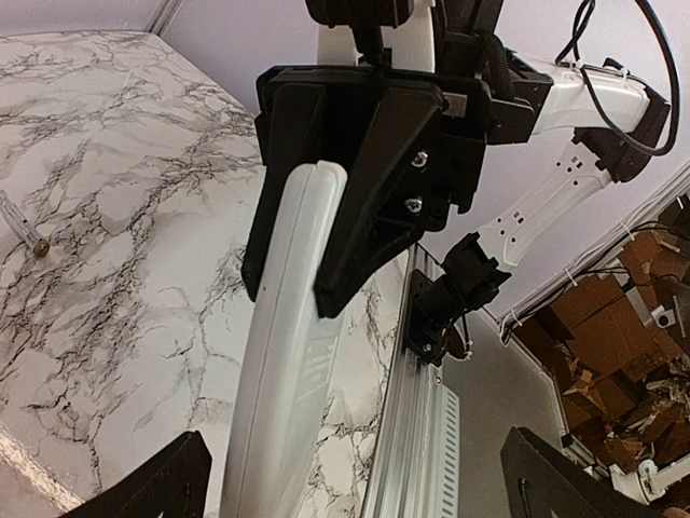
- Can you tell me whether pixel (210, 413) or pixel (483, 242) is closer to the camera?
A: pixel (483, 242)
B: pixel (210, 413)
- B
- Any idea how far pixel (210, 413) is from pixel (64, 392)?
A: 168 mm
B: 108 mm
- B
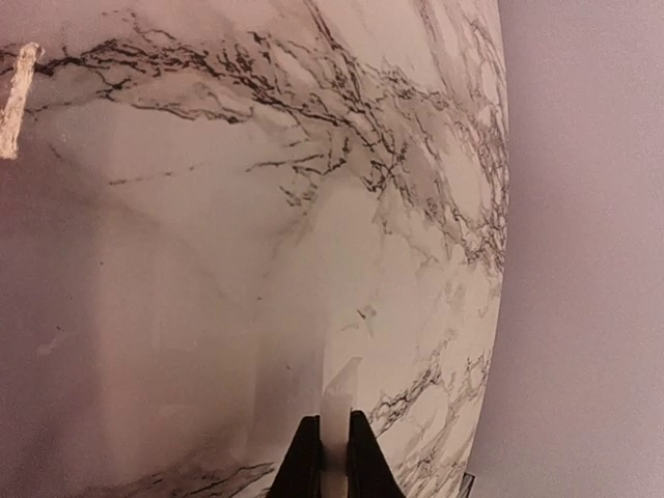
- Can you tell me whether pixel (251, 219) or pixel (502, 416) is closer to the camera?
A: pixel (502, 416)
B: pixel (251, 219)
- B
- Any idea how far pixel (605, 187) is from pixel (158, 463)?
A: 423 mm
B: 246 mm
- A
